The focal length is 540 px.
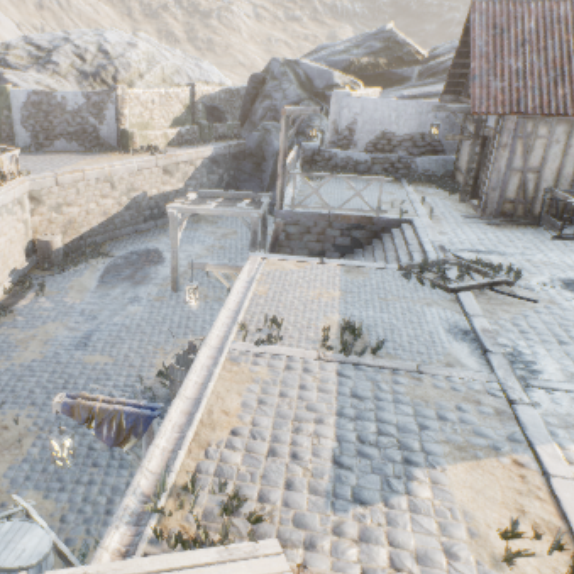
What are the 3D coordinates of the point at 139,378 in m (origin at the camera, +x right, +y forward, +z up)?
(-3.76, 13.15, -2.32)

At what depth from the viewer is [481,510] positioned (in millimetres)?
5822

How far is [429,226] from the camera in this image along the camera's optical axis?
16.1 m

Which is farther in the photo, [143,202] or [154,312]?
[143,202]

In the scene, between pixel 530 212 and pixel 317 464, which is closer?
pixel 317 464

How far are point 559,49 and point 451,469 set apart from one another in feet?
48.8

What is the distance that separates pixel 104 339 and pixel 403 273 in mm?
8514

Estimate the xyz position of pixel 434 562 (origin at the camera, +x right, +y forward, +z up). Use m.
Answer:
(1.27, 5.11, -2.48)

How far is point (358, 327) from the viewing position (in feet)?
30.4

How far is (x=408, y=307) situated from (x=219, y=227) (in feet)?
58.1

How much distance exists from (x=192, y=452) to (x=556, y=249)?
1185 cm

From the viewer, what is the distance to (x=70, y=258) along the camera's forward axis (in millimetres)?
21516

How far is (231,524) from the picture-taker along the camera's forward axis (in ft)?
16.6

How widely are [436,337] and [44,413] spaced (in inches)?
333

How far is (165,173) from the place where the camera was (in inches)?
1044

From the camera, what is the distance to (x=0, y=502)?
9.04 metres

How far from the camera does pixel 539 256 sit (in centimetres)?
1419

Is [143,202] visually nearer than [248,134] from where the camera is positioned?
Yes

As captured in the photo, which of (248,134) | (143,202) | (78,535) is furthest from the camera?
(248,134)

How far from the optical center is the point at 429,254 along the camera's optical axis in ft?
45.0

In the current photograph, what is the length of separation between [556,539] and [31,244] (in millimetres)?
20024

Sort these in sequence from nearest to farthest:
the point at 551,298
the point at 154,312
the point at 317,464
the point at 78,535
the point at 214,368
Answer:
the point at 317,464
the point at 214,368
the point at 78,535
the point at 551,298
the point at 154,312

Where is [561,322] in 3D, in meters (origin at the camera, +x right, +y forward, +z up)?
(4.64, 10.53, -0.65)
